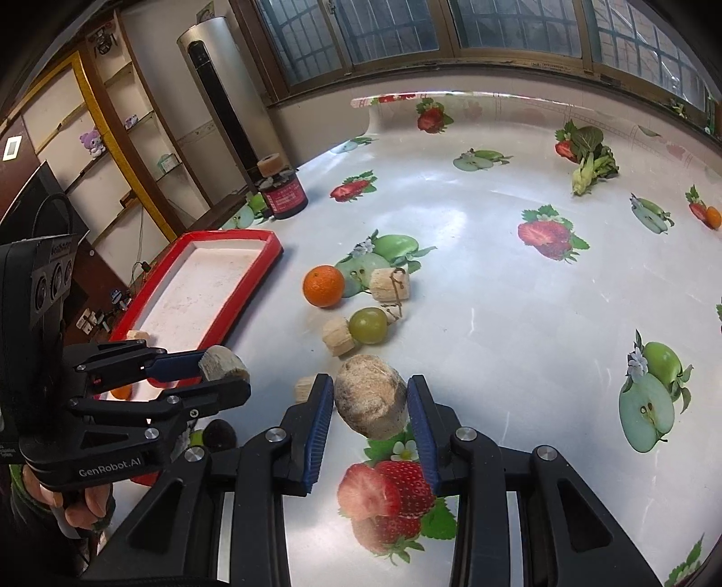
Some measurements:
(1) For the orange at (324, 280) to end up at the red-rimmed white tray at (192, 298), does it shift right or left?
(a) left
(b) right
Solution: a
(2) To reach the red fruit at (367, 494), which vertical direction in the picture must the red-rimmed white tray at (192, 298) travel?
(a) down
(b) up
Solution: a
(3) Is the green grape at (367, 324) farther from the camera than the red-rimmed white tray at (192, 298)? Choose farther if so, closer if not.
(a) farther
(b) closer
Solution: b
